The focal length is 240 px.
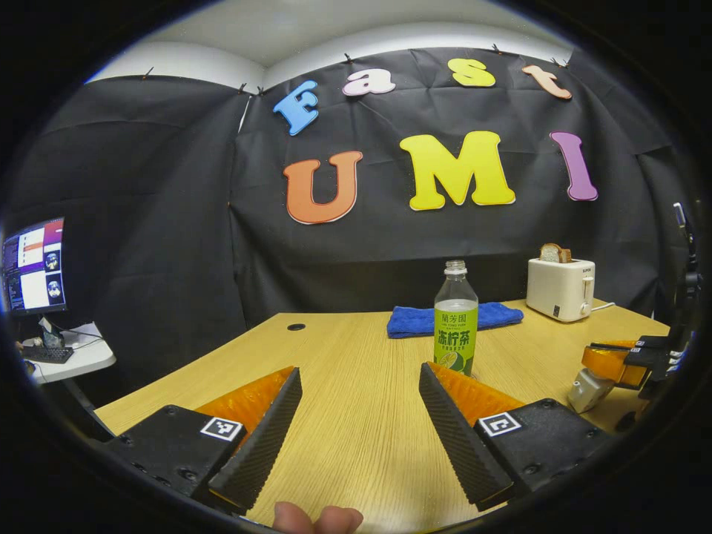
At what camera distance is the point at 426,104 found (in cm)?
63.9

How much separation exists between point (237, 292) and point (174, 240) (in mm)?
348

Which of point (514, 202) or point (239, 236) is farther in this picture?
point (239, 236)

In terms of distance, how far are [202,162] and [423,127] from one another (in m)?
0.860

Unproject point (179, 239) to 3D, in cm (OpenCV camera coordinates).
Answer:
(-61.8, -11.3, 66.2)

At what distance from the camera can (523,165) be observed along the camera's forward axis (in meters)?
0.560

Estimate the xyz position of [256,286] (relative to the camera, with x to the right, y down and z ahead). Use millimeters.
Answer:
(-380, 83, 845)

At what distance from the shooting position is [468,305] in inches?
10.46

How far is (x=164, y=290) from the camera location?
1.944 ft

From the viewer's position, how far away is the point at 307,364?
401 millimetres

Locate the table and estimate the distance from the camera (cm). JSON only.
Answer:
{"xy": [357, 386], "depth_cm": 32.0}

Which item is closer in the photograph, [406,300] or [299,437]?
[299,437]

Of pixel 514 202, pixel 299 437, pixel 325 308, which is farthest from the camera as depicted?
pixel 325 308

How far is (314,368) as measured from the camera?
38.2cm

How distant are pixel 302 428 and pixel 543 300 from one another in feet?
2.000

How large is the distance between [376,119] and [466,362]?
86.7cm

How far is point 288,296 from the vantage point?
0.822 metres

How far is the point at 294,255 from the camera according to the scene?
783 mm
